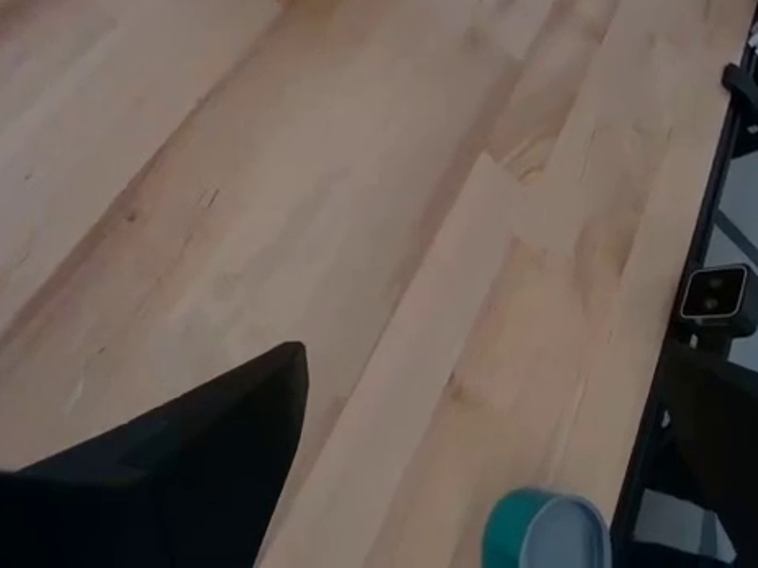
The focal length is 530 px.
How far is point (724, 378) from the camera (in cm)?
8.8
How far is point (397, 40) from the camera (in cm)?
32.0
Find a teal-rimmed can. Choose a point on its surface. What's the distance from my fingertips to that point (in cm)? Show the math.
Where the fingertips would meet: pixel (494, 371), depth: about 11.0 cm
Teal-rimmed can: pixel (545, 526), depth: about 28.3 cm
Forward = object depth - fingertip depth = 28.3 - 11.0 = 17.3 cm
Right of the fingertips: about 4.4 cm
Down from the fingertips: about 11.4 cm
Straight-line distance = sqrt(forward^2 + right^2 + down^2) = sqrt(17.3^2 + 4.4^2 + 11.4^2) = 21.2 cm
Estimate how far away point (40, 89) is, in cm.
22.2
